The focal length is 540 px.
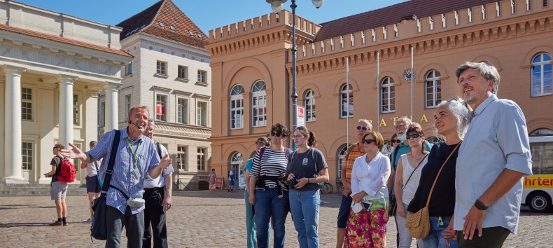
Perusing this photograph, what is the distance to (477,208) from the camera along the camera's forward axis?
10.8 ft

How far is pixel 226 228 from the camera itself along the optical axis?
40.0ft

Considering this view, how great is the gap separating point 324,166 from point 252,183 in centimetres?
104

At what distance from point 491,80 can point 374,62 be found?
1178 inches

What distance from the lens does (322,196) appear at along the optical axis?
29.2 m

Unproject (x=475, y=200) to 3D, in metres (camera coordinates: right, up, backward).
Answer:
(1.25, -0.48, -3.36)

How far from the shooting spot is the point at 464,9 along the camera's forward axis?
29.6 metres

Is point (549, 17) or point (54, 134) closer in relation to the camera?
point (549, 17)

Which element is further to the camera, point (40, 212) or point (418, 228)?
point (40, 212)

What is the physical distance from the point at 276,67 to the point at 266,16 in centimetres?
371

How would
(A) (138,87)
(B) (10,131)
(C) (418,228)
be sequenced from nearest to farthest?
1. (C) (418,228)
2. (B) (10,131)
3. (A) (138,87)

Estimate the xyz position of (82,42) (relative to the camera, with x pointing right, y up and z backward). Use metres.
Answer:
(-12.66, 5.33, -35.09)

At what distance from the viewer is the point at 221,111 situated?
133 feet

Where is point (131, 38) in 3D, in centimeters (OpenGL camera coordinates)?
(-1256, 735, -4638)

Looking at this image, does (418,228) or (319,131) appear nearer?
(418,228)

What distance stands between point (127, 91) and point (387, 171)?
1707 inches

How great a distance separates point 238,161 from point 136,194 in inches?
1347

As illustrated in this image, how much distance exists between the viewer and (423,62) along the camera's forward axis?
31.0 metres

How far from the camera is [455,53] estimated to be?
1177 inches

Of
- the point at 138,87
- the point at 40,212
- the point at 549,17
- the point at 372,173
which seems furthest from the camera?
the point at 138,87

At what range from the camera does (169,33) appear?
48375 mm

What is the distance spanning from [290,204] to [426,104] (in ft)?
83.1

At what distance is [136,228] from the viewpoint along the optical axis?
5496mm
